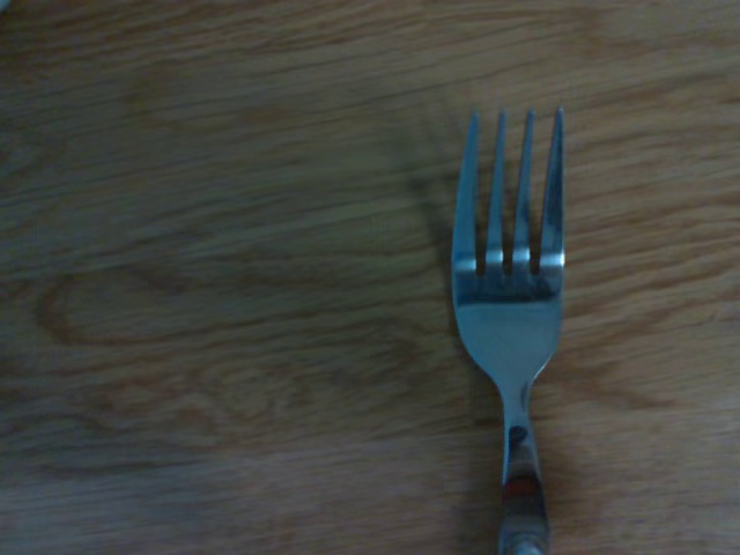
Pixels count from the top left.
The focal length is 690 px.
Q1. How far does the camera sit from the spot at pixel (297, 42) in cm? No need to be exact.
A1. That's 18 cm.

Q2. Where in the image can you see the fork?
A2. (509, 312)

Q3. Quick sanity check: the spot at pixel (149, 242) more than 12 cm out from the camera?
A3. yep

